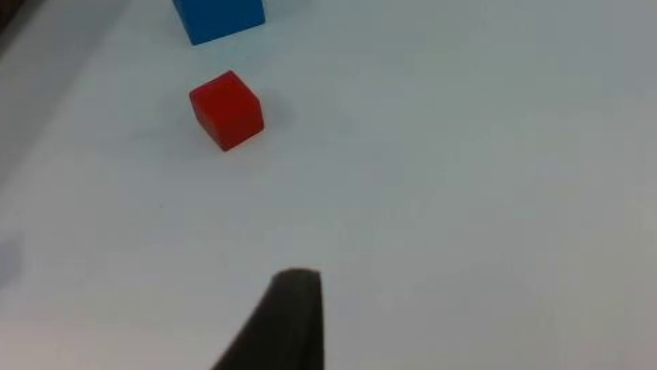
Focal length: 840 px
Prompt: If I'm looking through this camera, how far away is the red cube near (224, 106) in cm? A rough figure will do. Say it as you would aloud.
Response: Forty-six centimetres

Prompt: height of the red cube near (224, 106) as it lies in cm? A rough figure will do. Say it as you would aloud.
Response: Three centimetres

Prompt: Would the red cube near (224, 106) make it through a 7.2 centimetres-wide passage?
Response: Yes

